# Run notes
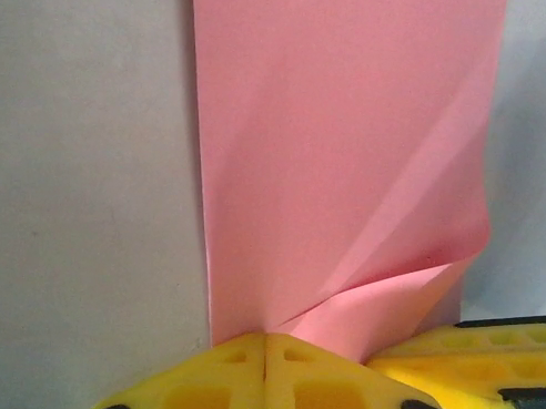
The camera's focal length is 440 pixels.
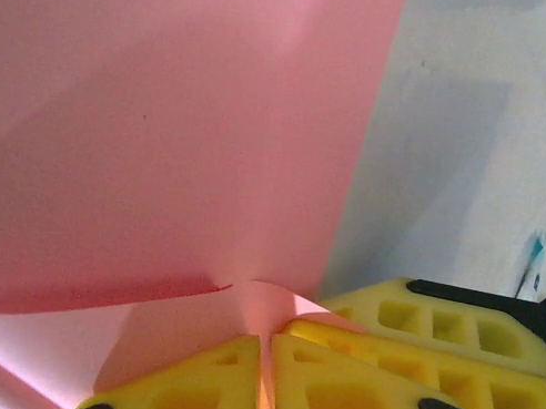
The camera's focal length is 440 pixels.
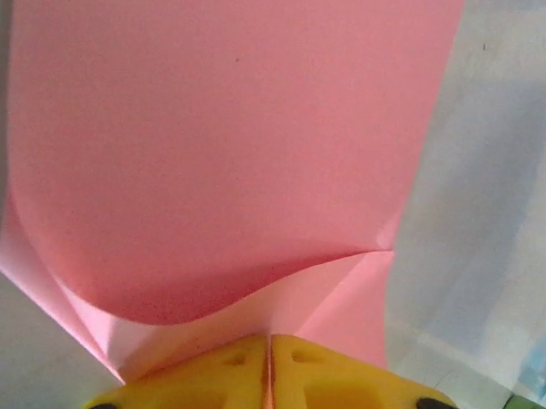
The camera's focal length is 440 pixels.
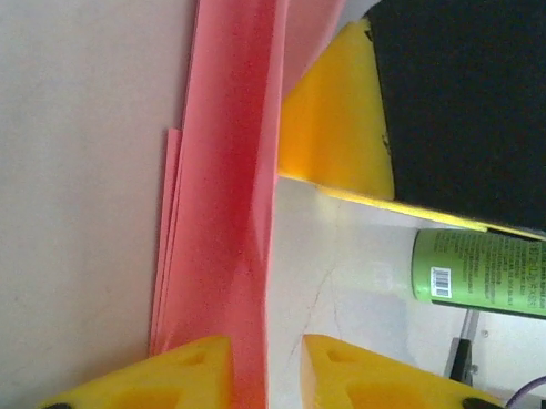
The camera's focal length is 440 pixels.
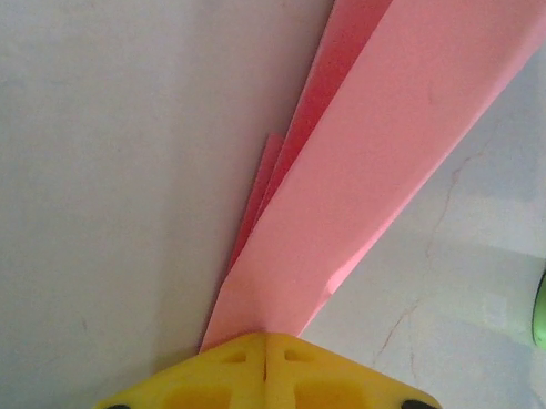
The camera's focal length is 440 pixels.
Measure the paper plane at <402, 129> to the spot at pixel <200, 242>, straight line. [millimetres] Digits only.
50
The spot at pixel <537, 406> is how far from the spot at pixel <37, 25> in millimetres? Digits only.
312
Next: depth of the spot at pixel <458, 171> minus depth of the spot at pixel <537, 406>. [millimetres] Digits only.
-111
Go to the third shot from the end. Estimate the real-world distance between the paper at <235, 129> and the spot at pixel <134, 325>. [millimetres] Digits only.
36
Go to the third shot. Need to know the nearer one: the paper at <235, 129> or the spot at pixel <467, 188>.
paper at <235, 129>
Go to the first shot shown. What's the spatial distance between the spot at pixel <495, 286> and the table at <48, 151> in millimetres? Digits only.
167
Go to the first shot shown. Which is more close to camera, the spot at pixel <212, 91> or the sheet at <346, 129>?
spot at pixel <212, 91>
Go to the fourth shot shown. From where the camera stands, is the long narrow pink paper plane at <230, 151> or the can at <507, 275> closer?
long narrow pink paper plane
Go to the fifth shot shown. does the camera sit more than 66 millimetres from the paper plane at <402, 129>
Yes.
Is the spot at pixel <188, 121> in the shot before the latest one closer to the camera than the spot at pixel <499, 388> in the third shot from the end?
Yes.
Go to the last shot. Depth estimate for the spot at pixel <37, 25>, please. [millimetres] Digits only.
59
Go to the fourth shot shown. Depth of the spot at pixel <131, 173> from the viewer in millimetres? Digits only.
85
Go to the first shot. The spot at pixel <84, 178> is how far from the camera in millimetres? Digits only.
61
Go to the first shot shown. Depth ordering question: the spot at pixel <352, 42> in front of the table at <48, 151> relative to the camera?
No.
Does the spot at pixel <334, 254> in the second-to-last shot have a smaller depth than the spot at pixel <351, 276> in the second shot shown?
No.
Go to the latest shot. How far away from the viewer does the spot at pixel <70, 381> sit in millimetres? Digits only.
69
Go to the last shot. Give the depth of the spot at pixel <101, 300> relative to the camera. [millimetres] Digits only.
71
